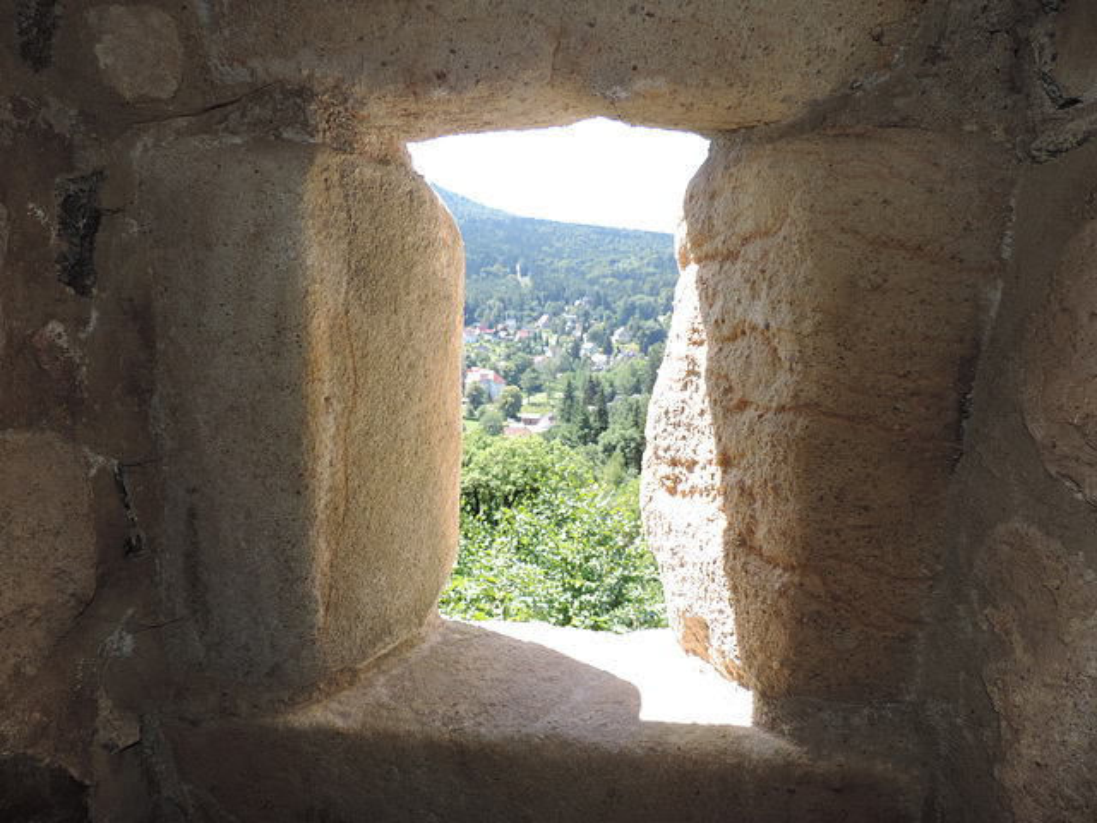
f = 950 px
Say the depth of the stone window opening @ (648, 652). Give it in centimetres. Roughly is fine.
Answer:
approx. 118 cm
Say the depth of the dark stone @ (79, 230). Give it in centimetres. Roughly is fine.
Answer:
approx. 95 cm
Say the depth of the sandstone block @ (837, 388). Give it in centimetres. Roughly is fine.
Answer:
approx. 93 cm
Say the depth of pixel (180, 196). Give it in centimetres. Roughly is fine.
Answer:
approx. 95 cm
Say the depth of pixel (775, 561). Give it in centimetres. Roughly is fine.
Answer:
approx. 98 cm
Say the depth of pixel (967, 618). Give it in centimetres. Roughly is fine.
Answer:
approx. 95 cm
